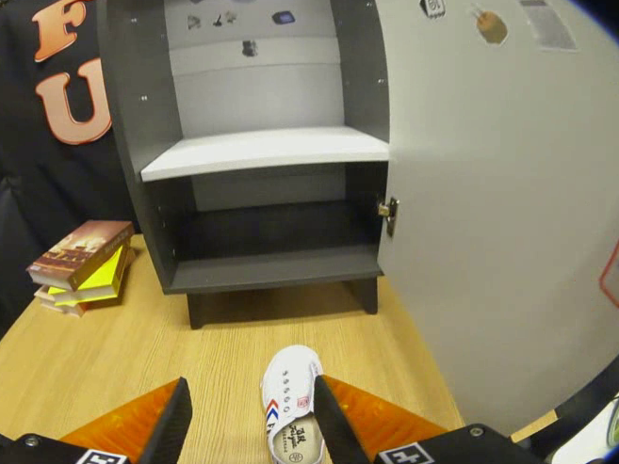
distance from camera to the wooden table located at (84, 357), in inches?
15.5 in
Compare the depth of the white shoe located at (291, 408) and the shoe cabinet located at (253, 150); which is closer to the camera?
the white shoe
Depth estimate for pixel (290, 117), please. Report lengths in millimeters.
584 mm
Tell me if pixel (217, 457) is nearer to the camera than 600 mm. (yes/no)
yes
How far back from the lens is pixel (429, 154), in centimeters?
29.9 cm
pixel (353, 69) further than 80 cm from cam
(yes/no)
no
